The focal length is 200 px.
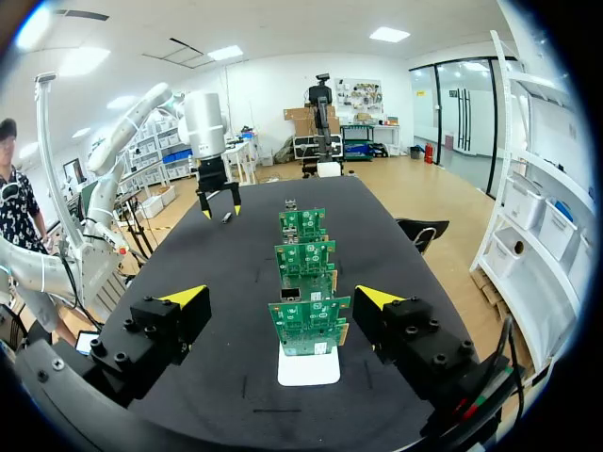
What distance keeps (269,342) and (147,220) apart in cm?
316.3

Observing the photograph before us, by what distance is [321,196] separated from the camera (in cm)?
66.5

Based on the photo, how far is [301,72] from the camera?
3364 millimetres

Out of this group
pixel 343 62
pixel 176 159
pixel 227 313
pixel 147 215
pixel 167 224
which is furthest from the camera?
pixel 176 159

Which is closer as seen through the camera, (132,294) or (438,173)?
(132,294)

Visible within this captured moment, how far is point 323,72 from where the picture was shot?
3.360 m

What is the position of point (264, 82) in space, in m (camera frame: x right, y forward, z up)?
(-0.533, 3.475, 2.921)

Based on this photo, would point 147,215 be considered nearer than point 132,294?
No

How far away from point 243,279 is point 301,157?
3727 mm

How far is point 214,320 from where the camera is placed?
0.940 feet

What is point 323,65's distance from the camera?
3.273 meters

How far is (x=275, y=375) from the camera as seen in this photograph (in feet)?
0.663

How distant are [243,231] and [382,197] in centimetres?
218.3

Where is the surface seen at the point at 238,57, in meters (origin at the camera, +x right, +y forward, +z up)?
(-1.084, 3.113, 3.477)

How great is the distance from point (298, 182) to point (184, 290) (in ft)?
1.972

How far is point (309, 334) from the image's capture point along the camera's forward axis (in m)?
0.171

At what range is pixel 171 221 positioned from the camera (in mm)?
2407

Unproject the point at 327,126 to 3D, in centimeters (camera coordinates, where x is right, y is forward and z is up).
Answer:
(50.0, 239.1, 122.9)

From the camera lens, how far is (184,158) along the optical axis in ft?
13.256

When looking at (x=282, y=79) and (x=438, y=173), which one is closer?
(x=438, y=173)

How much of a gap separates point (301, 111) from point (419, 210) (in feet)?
9.382

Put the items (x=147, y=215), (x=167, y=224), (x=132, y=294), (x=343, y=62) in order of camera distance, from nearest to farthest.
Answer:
1. (x=132, y=294)
2. (x=167, y=224)
3. (x=147, y=215)
4. (x=343, y=62)

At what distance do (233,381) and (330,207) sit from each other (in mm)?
513
